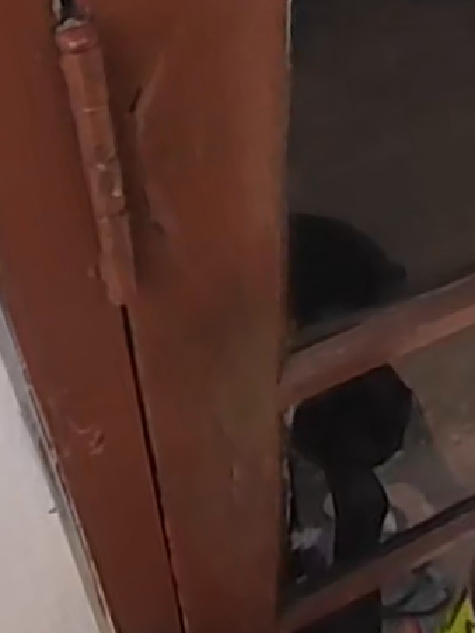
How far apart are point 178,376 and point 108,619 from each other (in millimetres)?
198

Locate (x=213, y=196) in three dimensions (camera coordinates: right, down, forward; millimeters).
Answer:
(-8, -42, 317)

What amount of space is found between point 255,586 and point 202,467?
16.3cm

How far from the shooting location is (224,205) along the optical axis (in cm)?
32.3

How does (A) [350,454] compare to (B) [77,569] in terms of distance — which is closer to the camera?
(B) [77,569]

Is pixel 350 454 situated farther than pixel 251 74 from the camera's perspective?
Yes

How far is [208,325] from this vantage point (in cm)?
36.7

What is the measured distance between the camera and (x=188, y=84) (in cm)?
27.6

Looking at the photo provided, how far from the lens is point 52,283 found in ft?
1.009

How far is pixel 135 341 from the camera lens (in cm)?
35.3

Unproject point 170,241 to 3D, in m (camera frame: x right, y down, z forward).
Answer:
(-0.024, -0.026, 0.321)

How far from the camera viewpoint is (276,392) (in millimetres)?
425

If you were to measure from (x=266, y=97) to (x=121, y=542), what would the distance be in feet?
0.830

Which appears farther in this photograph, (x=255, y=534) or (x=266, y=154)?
(x=255, y=534)

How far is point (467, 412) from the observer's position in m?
2.400

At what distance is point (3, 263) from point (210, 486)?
206 millimetres

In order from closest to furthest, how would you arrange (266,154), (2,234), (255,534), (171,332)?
(2,234)
(266,154)
(171,332)
(255,534)

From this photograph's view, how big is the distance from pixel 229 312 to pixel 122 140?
0.113 m

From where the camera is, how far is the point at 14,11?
226mm

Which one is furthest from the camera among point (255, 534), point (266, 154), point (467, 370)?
point (467, 370)

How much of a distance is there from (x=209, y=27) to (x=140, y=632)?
392 millimetres

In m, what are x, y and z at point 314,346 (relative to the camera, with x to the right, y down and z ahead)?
(0.036, 0.014, 0.427)

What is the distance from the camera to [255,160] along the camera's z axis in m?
0.317
